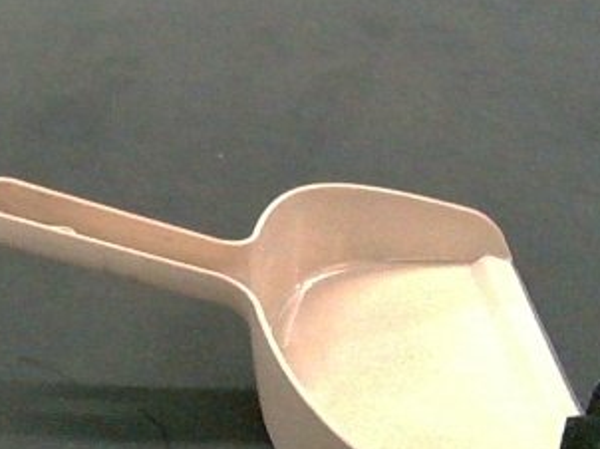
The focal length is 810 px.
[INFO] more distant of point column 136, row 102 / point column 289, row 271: point column 136, row 102
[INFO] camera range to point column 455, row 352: 41.1 centimeters
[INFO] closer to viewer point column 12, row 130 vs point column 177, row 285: point column 177, row 285
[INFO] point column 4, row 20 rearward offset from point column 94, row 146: 22.2 centimeters
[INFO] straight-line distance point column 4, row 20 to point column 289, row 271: 53.2 centimeters
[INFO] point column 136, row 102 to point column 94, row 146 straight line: 8.8 centimeters
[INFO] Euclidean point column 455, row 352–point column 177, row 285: 15.1 centimeters
